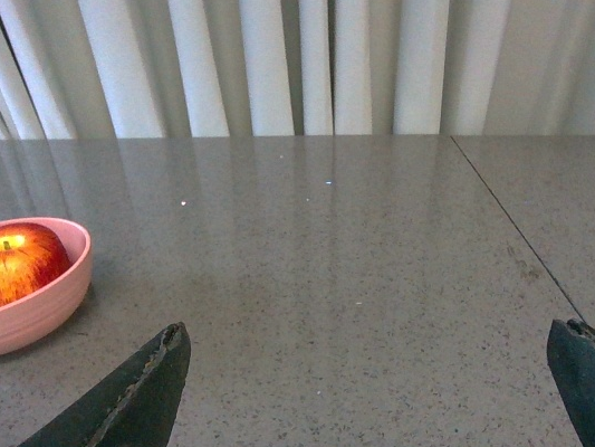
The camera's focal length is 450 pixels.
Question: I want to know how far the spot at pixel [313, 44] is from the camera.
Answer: About 65.0 centimeters from the camera.

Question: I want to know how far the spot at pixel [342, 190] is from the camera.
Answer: About 54.6 centimeters from the camera.

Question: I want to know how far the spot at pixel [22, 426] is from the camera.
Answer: About 27.1 centimeters from the camera.

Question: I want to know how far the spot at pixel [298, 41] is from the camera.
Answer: About 67.0 centimeters from the camera.

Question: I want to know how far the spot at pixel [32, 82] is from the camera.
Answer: About 70.6 centimeters from the camera.

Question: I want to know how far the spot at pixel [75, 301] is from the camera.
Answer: About 33.5 centimeters from the camera.

